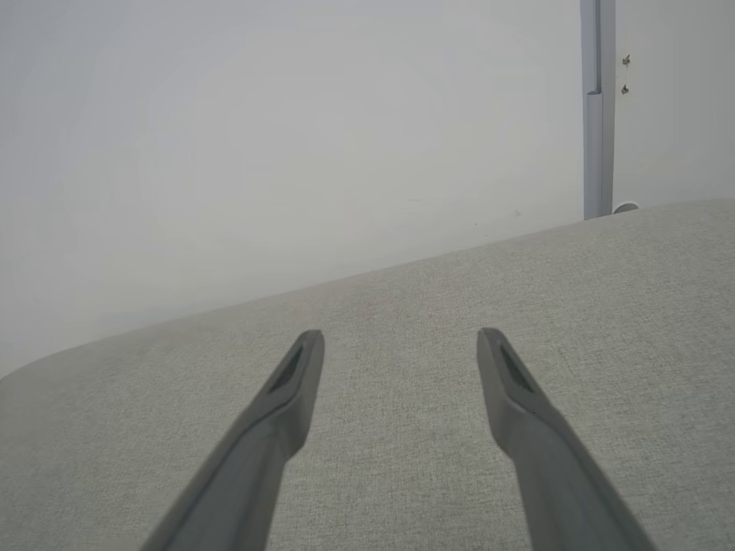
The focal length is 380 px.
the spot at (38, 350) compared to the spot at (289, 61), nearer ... spot at (289, 61)
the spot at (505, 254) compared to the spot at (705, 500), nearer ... spot at (705, 500)
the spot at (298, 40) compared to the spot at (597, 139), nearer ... spot at (298, 40)
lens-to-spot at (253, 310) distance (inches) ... 18.9
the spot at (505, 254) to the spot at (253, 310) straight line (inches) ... 12.1
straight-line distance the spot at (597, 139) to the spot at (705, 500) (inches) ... 21.2
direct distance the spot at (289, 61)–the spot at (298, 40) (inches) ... 1.1
